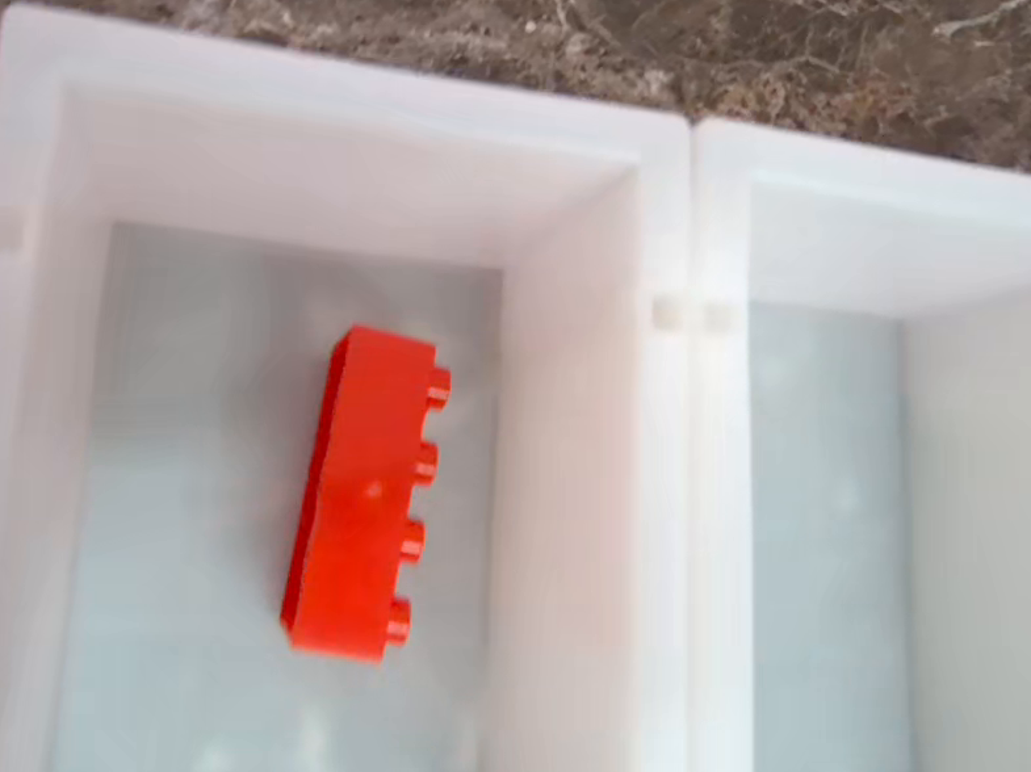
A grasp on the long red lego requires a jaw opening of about 2.2cm.
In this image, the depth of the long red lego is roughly 18.5cm.
